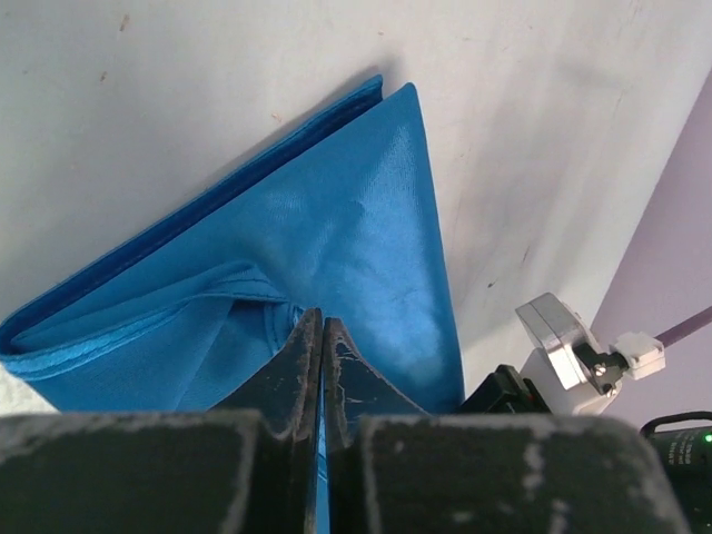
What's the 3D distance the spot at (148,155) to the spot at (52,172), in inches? 1.0 in
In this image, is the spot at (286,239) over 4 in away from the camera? Yep
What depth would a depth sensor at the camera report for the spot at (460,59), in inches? 8.8 in
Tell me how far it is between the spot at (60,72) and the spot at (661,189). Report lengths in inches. 27.1 in
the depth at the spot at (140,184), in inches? 5.5 in
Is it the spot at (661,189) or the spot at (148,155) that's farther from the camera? The spot at (661,189)
